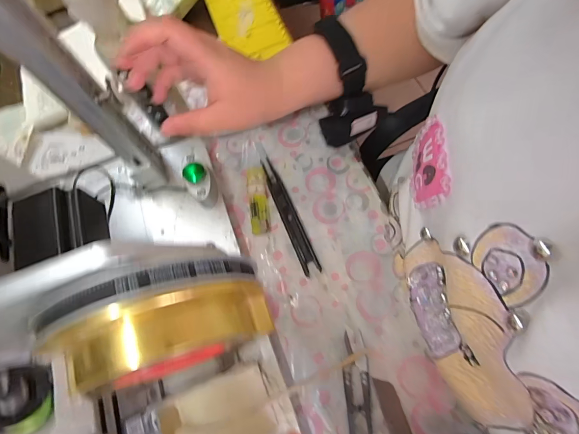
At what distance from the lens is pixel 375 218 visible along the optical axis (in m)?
0.358

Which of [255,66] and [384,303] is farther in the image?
[384,303]

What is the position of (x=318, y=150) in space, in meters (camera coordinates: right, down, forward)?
(0.034, -0.077, 0.396)

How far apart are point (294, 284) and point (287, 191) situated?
105 millimetres

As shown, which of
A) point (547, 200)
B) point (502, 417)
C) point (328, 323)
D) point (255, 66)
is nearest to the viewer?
point (547, 200)

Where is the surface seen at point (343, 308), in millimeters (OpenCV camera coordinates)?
(53, 90, 332)

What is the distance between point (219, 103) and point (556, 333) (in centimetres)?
26.4

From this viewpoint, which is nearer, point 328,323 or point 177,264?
point 177,264

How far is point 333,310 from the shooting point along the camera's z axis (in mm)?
332

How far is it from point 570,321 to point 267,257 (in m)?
0.251

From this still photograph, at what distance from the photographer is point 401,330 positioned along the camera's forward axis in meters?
0.319

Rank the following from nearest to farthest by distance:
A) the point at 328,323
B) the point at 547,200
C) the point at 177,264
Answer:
the point at 177,264
the point at 547,200
the point at 328,323

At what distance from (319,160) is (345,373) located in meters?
0.225

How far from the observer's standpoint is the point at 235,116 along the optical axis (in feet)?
0.932

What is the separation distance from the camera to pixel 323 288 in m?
0.339

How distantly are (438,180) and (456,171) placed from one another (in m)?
0.016

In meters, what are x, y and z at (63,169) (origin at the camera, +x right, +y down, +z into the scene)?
(-0.276, -0.058, 0.413)

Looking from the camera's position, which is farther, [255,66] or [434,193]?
[255,66]

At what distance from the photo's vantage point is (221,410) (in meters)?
0.280

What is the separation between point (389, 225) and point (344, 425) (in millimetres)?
192

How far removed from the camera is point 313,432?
28.6 cm

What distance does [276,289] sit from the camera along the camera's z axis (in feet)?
1.128

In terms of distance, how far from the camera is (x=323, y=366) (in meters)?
0.309
